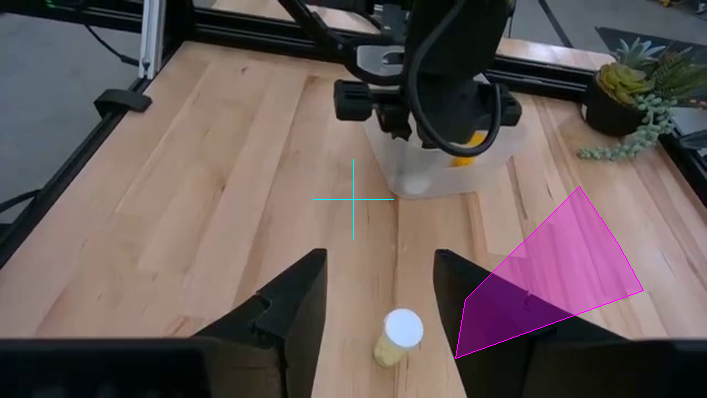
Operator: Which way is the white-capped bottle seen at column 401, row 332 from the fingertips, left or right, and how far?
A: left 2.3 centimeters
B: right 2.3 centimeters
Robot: B
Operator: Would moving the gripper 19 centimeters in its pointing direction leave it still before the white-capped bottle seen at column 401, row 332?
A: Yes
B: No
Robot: B
